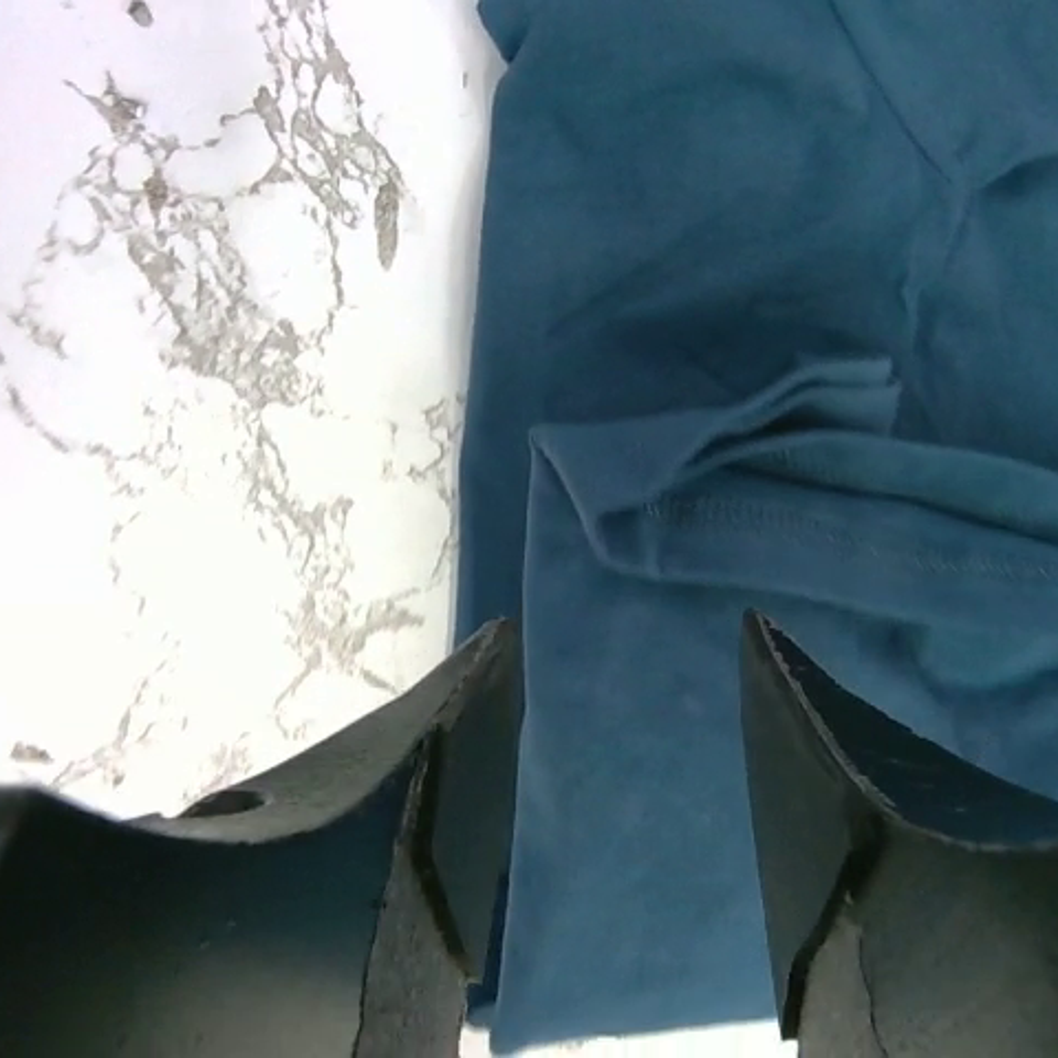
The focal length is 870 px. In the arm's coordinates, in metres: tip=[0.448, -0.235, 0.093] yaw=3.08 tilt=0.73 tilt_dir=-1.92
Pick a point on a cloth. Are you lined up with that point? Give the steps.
Cloth: at (884, 307)
Going straight down, the gripper lands at: (580, 582)
Gap right in the picture ≈ 0.079 m
Gap up in the picture ≈ 0.061 m
Picture right, in the arm's axes = (cos(yaw), sin(yaw)) = (cos(3.08), sin(3.08)) = (-0.998, 0.062)
Picture up, in the arm's axes = (-sin(yaw), cos(yaw)) = (-0.062, -0.998)
Move = gap right × picture right + gap up × picture up = 0.079 × (-0.998, 0.062) + 0.061 × (-0.062, -0.998) = (-0.083, -0.056) m
Goal = tip + move = (0.448, -0.235) + (-0.083, -0.056) = (0.365, -0.291) m
Distance to move = √((-0.083)² + (-0.056)²) = 0.100 m
Lined up (within 0.02 m)? 0.100 ≥ 0.02, so no
